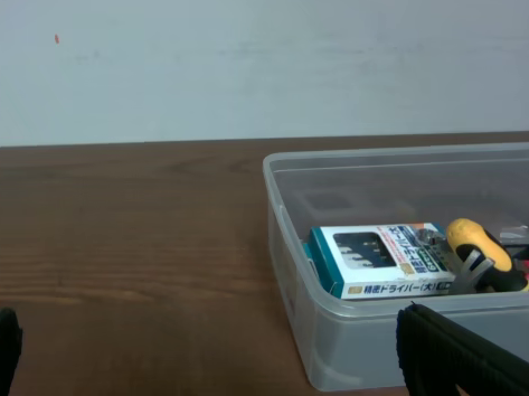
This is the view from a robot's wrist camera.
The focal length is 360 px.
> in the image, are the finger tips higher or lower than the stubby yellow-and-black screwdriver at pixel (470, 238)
lower
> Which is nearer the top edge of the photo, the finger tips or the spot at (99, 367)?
the finger tips
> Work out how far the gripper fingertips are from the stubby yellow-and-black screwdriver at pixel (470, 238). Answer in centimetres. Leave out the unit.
26.6
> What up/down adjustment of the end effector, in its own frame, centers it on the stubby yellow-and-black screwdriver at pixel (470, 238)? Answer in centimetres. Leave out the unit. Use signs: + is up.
-7.9
